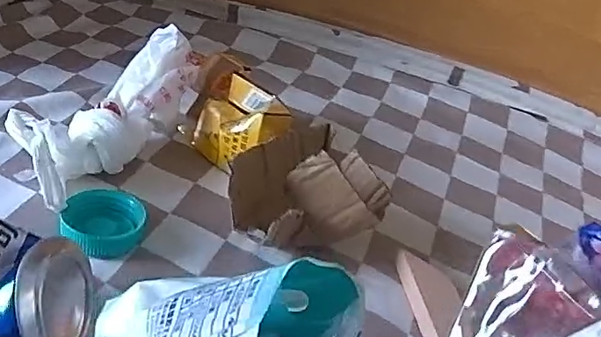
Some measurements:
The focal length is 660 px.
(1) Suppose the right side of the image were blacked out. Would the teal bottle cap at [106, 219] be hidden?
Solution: no
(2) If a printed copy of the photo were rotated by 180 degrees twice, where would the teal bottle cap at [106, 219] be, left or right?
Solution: left
